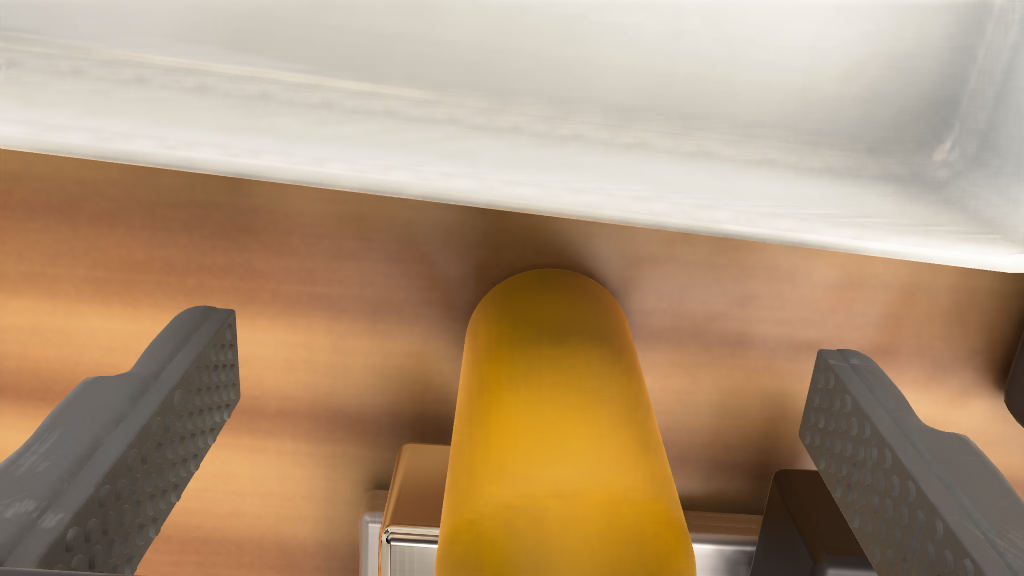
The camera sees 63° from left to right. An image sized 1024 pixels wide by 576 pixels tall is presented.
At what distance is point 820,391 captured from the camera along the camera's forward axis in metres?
0.16

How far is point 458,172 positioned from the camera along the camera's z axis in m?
0.14

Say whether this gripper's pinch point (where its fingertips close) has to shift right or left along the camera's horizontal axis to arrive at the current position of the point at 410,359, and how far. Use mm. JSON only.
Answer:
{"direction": "left", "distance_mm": 28}

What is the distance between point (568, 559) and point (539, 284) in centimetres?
8.2

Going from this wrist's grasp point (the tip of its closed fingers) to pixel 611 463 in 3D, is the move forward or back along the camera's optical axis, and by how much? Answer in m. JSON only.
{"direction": "back", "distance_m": 0.040}

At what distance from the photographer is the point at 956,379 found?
0.21m

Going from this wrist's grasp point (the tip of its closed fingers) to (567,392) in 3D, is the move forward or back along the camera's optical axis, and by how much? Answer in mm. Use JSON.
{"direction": "back", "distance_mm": 23}

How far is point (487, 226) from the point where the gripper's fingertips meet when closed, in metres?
0.04

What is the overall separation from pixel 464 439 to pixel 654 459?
3.2 cm

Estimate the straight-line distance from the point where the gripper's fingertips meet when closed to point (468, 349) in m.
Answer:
0.02

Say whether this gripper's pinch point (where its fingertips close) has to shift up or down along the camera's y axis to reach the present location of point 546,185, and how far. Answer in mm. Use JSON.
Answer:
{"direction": "up", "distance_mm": 34}

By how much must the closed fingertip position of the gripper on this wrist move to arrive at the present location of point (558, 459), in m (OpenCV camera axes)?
(0.004, 0.008, -0.041)

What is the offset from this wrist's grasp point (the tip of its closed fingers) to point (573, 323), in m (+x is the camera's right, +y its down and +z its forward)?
(0.010, -0.010, 0.004)

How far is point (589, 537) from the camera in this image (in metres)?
0.11

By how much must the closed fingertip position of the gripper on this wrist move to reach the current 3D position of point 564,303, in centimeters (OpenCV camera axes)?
(0.9, -1.3, 1.2)

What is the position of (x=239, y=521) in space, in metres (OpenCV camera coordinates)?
(-0.074, 0.063, 0.226)

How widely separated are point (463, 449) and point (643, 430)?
1.19 inches

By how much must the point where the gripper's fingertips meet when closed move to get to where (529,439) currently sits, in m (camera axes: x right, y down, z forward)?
(0.000, 0.007, -0.035)

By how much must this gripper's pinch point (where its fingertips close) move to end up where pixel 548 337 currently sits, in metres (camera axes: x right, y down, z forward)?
(0.004, -0.007, -0.003)

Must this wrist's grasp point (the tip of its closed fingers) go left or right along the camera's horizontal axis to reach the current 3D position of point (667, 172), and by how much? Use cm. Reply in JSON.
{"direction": "right", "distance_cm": 2.7}
